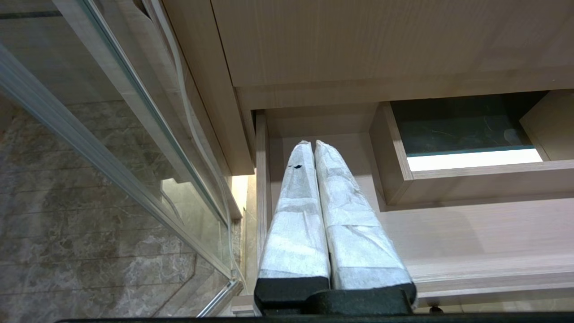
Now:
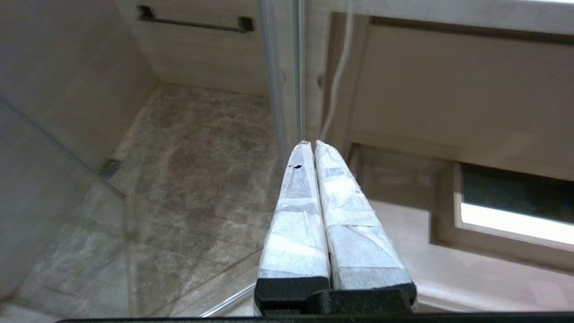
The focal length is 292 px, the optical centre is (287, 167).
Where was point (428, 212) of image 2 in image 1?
[370, 177]
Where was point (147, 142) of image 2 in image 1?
[8, 187]
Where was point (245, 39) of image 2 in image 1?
hidden
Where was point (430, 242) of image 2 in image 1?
[382, 210]
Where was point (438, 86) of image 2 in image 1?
out of view
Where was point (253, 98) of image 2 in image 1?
hidden
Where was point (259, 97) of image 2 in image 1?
hidden
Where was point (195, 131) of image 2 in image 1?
[76, 158]
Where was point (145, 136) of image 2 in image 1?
[4, 180]
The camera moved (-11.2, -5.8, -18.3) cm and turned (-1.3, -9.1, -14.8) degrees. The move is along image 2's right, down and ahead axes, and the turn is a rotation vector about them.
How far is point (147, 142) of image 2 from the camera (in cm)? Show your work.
Match in image 1: (8, 187)
Lens distortion: small
Corrected for the turn = (8, 187) rotated by (1.3, 9.1, 14.8) degrees = (89, 121)
Disparity in x = 89 - 147 = -58 px
Pixels from centre = 89 - 287 = -198 px
Depth = (focal length * move right - pixels from centre * move ahead) / disparity = (292 * (-11.2) - (-198) * (-18.3)) / (-58) = (-3270.4 - 3623.4) / (-58) = -6893.8 / (-58) = 118.9 cm
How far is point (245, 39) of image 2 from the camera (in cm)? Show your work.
Match in image 1: hidden, so can't triangulate
Depth: about 106.2 cm
